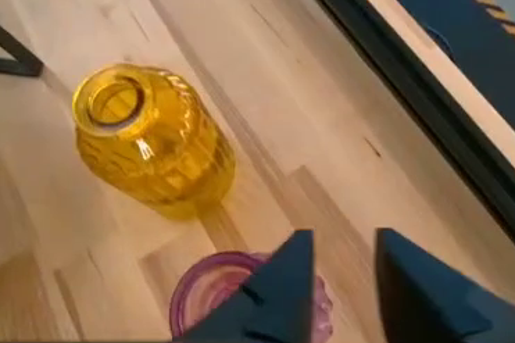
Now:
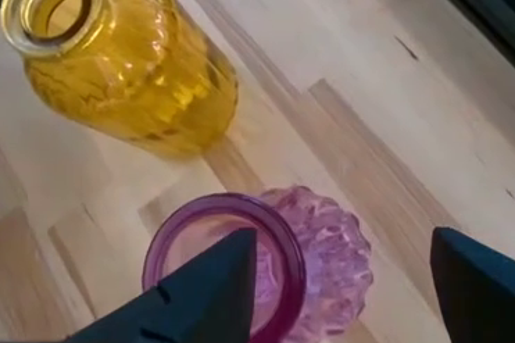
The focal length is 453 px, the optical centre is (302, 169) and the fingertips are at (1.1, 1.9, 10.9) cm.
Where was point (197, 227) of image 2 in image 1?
[208, 276]
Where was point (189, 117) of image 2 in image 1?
[196, 188]
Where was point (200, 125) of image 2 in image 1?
[203, 194]
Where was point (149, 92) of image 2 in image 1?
[171, 167]
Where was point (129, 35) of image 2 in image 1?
[165, 124]
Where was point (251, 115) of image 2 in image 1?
[243, 189]
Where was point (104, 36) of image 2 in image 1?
[148, 125]
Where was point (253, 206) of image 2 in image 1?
[252, 261]
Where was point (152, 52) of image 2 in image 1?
[179, 138]
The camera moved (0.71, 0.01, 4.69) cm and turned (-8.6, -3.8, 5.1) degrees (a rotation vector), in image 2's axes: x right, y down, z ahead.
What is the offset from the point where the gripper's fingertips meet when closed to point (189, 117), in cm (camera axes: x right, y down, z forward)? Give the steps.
In image 1: (196, 188)
Lens distortion: small
Corrected for the turn = (196, 188) rotated by (8.6, 3.8, -5.1) degrees = (226, 128)
Shift in x = 226 - 189 = 37 px
Pixels from centre = 226 - 302 = -76 px
Depth = (focal length * move right - pixels from centre * move ahead) / shift = (453 * 0.71 - (-76) * 4.69) / 37 = (321.63 - (-356.44)) / 37 = 678.07 / 37 = 18.3 cm
Right of the camera = (x - centre x) * depth / focal length = (189 - 302) * 18.3 / 453 = -4.6 cm
Down from the camera = (y - centre y) * depth / focal length = (117 - 169) * 18.3 / 453 = -2.1 cm
Offset = (right, down, depth) - fingertips = (-4.6, -2.1, 18.3) - (1.1, 1.9, 10.9) = (-5.7, -4.0, 7.4) cm
Would closing now pinch that exact spot? no
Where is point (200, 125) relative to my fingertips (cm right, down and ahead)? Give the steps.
In image 1: (203, 194)
Lens distortion: small
Corrected for the turn = (203, 194) rotated by (8.6, 3.8, -5.1) degrees = (234, 133)
Shift in x = 234 - 200 = 34 px
Pixels from centre = 234 - 302 = -68 px
Depth = (focal length * move right - pixels from centre * move ahead) / shift = (453 * 0.71 - (-68) * 4.69) / 34 = (321.63 - (-318.92)) / 34 = 640.55 / 34 = 18.8 cm
Right of the camera = (x - centre x) * depth / focal length = (200 - 302) * 18.8 / 453 = -4.2 cm
Down from the camera = (y - centre y) * depth / focal length = (125 - 169) * 18.8 / 453 = -1.8 cm
Offset = (right, down, depth) - fingertips = (-4.2, -1.8, 18.8) - (1.1, 1.9, 10.9) = (-5.3, -3.7, 7.9) cm
Would closing now pinch that exact spot? no
